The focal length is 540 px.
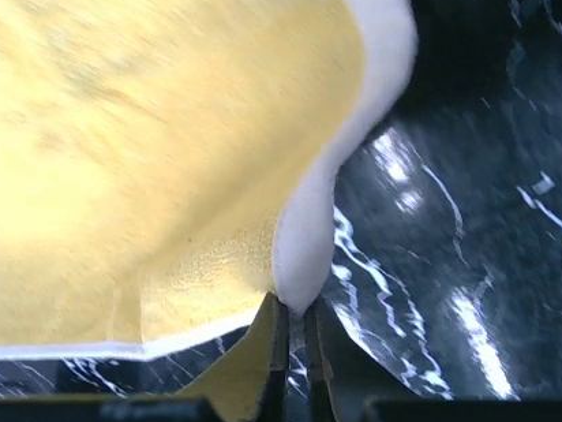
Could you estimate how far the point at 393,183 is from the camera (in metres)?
0.186

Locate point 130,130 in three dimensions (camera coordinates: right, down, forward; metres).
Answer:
(-0.059, -0.031, 0.214)

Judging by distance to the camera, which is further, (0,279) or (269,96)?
(0,279)

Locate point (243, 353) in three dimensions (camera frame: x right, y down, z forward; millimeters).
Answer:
(-7, 27, 99)

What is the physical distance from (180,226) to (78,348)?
0.144 meters

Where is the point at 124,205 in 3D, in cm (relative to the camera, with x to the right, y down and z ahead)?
(-6.9, -0.2, 23.9)

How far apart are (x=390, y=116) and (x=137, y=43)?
0.303ft

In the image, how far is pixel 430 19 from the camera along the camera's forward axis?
0.151 metres

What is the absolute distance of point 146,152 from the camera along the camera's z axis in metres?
0.216

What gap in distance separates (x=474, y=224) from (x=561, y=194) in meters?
0.030

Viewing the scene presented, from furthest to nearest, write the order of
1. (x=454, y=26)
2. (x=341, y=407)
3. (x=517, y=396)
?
1. (x=517, y=396)
2. (x=454, y=26)
3. (x=341, y=407)

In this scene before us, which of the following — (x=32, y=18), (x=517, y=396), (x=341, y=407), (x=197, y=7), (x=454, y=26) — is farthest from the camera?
(x=517, y=396)

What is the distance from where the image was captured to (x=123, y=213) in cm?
24.3

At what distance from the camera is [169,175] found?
0.713ft

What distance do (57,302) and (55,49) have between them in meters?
0.159

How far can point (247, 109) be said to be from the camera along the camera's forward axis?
0.187 m

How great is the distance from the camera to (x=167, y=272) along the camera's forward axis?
0.805 ft

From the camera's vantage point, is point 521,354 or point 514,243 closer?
point 514,243

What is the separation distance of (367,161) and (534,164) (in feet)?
0.176

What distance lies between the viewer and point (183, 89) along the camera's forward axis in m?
0.195

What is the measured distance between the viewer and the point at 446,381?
0.771 feet

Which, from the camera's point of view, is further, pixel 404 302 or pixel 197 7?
pixel 404 302
